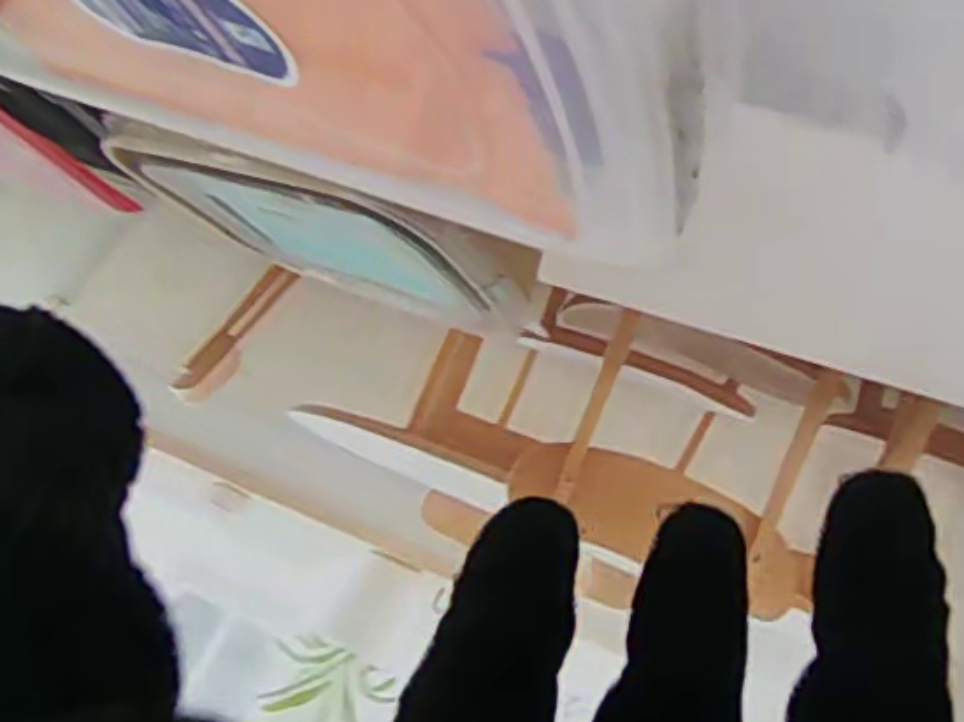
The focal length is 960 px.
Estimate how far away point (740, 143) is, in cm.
29.0
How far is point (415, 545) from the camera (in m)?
0.581
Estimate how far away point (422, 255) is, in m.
0.330
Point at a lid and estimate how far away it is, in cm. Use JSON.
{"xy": [385, 252], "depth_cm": 33.7}
